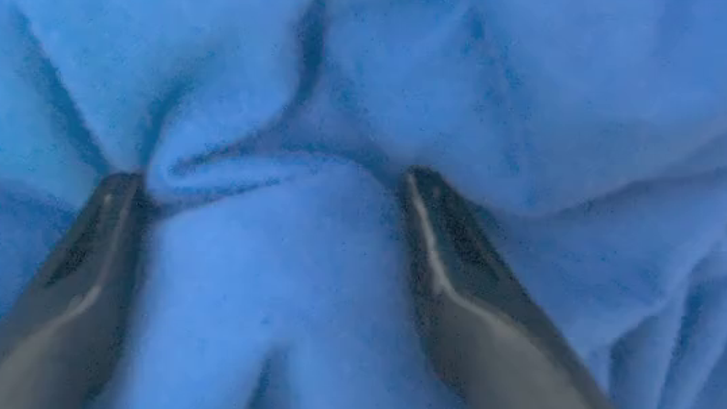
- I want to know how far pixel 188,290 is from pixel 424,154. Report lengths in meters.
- 0.040 meters
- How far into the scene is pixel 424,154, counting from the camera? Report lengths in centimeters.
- 10.2 centimeters
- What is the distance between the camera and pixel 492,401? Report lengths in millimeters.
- 77 millimeters
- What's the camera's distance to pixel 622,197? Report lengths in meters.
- 0.104 meters
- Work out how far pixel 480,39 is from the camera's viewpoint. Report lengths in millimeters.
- 94 millimeters
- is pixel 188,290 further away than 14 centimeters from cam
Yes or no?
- no
